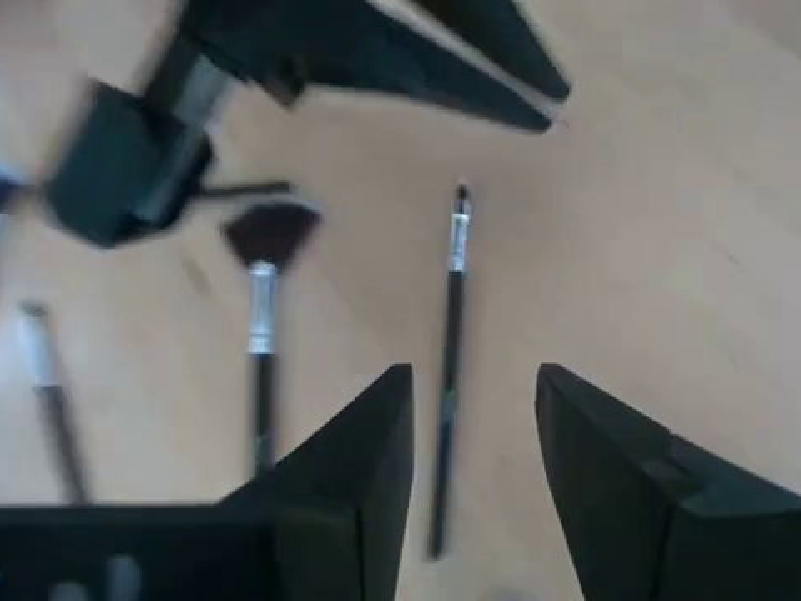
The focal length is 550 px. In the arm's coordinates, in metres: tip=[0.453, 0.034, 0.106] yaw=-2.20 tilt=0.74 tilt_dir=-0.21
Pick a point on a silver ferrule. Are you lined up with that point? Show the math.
Silver ferrule: at (262, 269)
Going straight down, the gripper lands at: (560, 432)
Error right in the image: about -0.134 m
Error up in the image: about 0.078 m
Image right, in the arm's axes = (cos(yaw), sin(yaw)) = (cos(-2.20), sin(-2.20)) = (-0.589, -0.808)
Image up, in the arm's axes = (-sin(yaw), cos(yaw)) = (0.808, -0.589)
Move = error right * image right + error up * image up = -0.134 * (-0.589, -0.808) + 0.078 * (0.808, -0.589) = (0.142, 0.062) m
Target = tip + move = (0.453, 0.034) + (0.142, 0.062) = (0.595, 0.096) m
Length of the move = sqrt(0.142^2 + 0.062^2) = 0.155 m
Lined up (within 0.02 m)? 0.155 >= 0.02, so no
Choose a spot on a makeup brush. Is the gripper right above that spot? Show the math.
Makeup brush: at (271, 231)
Going straight down, the gripper lands at: (560, 432)
Error right in the image: about -0.131 m
Error up in the image: about 0.098 m
Image right, in the arm's axes = (cos(yaw), sin(yaw)) = (cos(-2.20), sin(-2.20)) = (-0.589, -0.808)
Image up, in the arm's axes = (-sin(yaw), cos(yaw)) = (0.808, -0.589)
Move = error right * image right + error up * image up = -0.131 * (-0.589, -0.808) + 0.098 * (0.808, -0.589) = (0.156, 0.048) m
Target = tip + move = (0.453, 0.034) + (0.156, 0.048) = (0.609, 0.082) m
Length of the move = sqrt(0.156^2 + 0.048^2) = 0.163 m
Lined up (within 0.02 m)? 0.163 >= 0.02, so no
